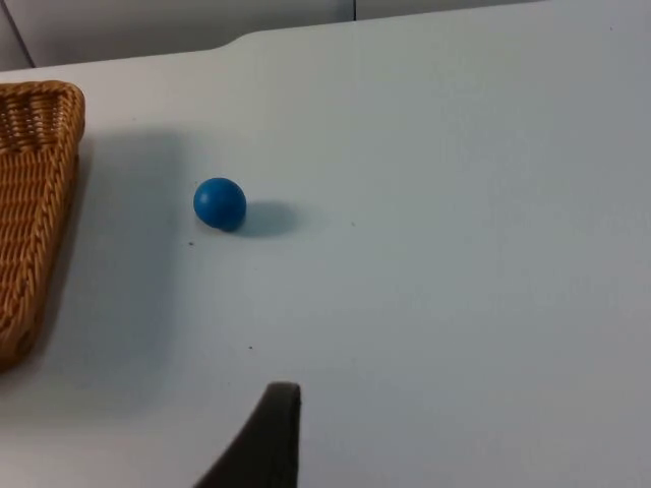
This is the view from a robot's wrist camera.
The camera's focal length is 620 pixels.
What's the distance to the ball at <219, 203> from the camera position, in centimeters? 49.1 cm.
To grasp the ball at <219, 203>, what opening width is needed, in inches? 1.7 in.
